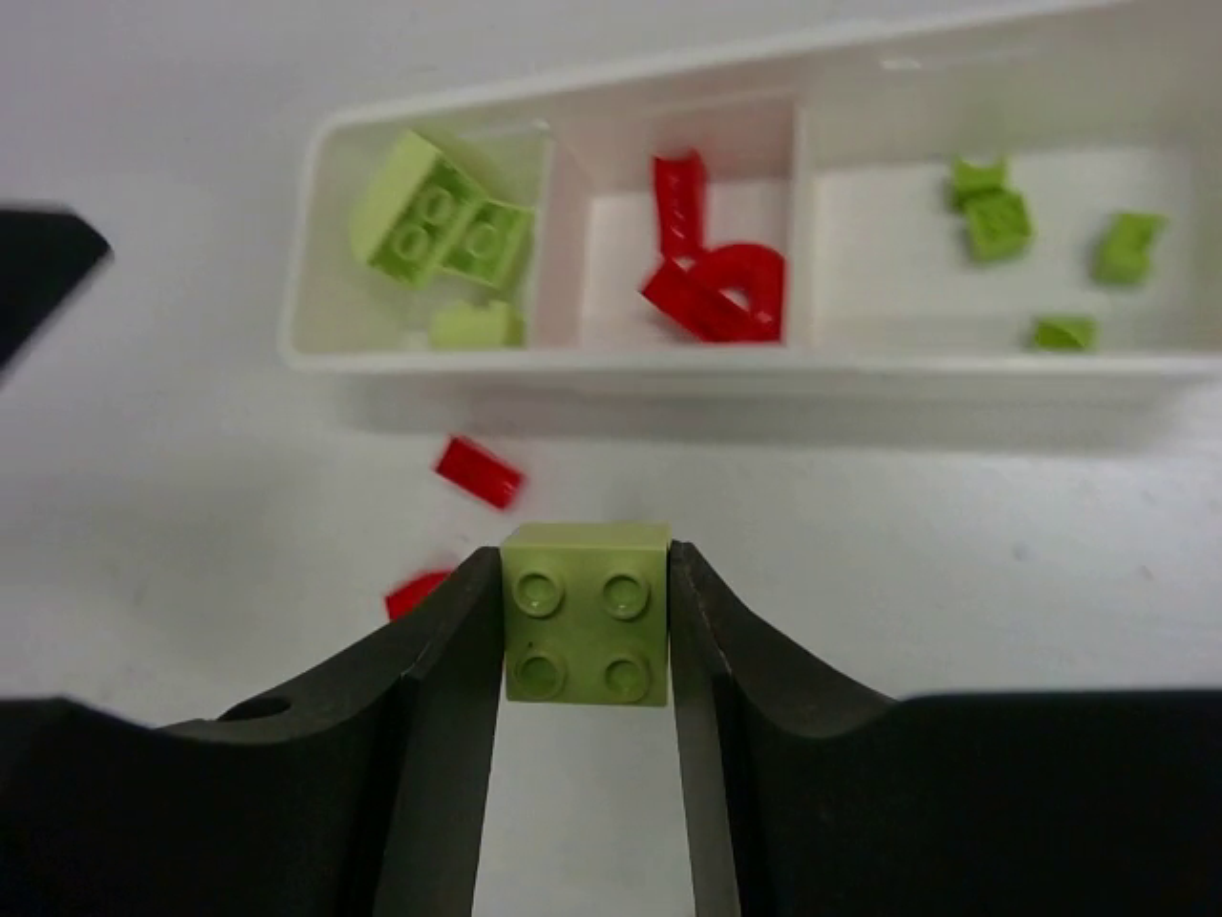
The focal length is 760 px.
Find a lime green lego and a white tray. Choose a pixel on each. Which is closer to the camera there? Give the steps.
Lime green lego: at (1121, 258), depth ≈ 21.4 cm
White tray: at (825, 138), depth ≈ 24.7 cm
Compare the depths: 21.4 < 24.7
Closer to the camera: lime green lego
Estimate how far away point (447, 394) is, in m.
0.313
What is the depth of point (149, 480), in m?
0.372
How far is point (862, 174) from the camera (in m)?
0.258
